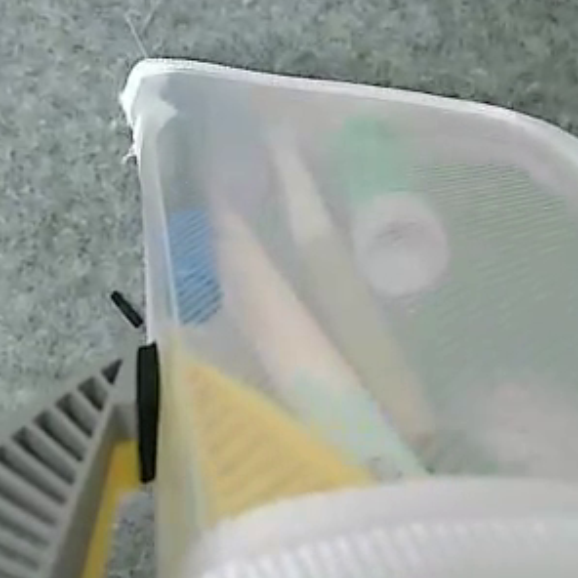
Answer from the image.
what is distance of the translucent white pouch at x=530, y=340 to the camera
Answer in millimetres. about 196 millimetres
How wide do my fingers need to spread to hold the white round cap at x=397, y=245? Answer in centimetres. about 2.1 centimetres
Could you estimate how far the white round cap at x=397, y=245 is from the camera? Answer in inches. about 8.0 inches
